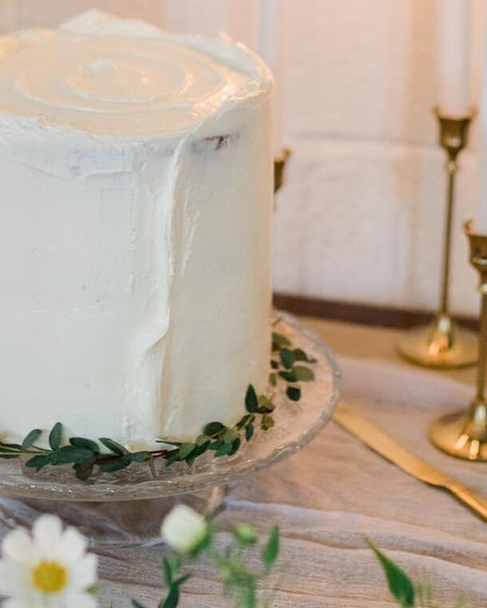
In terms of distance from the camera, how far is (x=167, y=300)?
0.74 meters

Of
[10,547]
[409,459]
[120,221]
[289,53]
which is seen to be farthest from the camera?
[289,53]

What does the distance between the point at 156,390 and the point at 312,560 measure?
14 centimetres

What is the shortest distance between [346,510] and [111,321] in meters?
0.21

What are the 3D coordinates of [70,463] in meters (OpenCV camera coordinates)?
(-0.09, 0.08, 0.75)

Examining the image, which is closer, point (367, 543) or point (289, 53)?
point (367, 543)

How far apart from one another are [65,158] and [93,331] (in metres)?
0.09

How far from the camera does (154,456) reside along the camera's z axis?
0.78 metres

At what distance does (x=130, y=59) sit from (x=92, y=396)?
185mm

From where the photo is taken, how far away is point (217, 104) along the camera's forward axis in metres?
0.74

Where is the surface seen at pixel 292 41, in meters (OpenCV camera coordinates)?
(0.04, -0.19, 1.09)

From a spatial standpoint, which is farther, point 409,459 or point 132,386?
point 409,459

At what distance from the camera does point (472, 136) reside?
1.09 meters

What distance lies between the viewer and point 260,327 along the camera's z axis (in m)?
0.80

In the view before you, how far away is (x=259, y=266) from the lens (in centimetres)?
78

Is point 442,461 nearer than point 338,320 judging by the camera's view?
Yes

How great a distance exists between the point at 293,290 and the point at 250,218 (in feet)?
1.36

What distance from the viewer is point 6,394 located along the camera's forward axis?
77 centimetres

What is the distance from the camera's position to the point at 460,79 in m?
1.00

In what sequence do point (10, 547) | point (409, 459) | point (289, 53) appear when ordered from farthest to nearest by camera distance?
point (289, 53) > point (409, 459) > point (10, 547)

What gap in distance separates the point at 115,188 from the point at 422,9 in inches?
16.7

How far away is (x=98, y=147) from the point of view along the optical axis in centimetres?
70

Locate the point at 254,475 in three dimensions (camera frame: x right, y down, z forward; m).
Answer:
(0.01, 0.10, 0.87)
